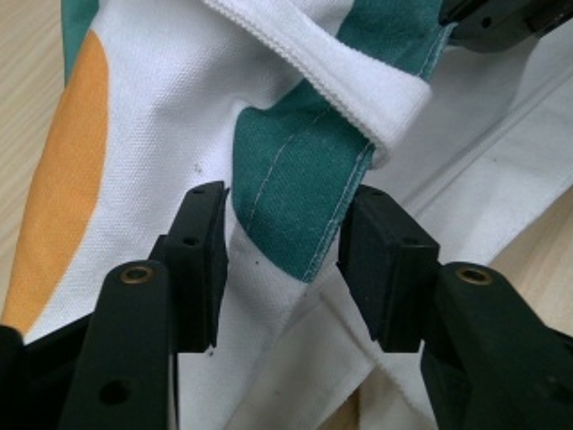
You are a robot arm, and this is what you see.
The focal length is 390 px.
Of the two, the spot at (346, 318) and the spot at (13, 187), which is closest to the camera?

Pretty sure it's the spot at (346, 318).

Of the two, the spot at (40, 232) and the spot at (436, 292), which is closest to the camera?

Pretty sure it's the spot at (436, 292).

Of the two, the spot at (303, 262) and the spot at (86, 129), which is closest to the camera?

Pretty sure it's the spot at (303, 262).

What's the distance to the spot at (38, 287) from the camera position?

I'd estimate 11.2 cm.

